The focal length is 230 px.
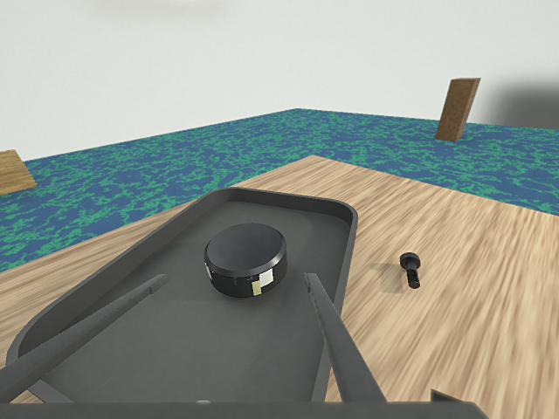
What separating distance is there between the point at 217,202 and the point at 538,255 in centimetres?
41.5

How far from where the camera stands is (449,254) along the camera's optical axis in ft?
0.88

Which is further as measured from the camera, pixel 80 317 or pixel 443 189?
pixel 443 189

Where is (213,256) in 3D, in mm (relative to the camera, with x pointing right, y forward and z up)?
(-64, 229, -45)

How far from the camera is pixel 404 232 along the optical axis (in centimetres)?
30.5

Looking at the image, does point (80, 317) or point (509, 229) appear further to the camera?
point (509, 229)

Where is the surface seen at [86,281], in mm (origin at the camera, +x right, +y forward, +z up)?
(-184, 224, -69)

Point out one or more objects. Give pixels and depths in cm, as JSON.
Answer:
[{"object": "bolt", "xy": [410, 265], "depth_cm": 23.6}, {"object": "can", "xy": [246, 259], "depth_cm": 22.2}, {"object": "tray", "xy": [200, 320], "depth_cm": 20.8}]

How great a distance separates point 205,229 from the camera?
1.088 feet

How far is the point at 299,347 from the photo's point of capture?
183mm

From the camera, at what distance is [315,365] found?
172 mm

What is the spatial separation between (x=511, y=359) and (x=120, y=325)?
12.32 inches

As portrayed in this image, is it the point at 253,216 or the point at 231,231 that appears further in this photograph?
the point at 253,216

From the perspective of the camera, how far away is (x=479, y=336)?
0.611 ft

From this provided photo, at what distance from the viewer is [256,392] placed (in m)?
0.16

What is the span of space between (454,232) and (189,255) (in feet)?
1.09

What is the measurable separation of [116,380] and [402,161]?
2.62 m

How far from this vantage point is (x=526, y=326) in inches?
7.51
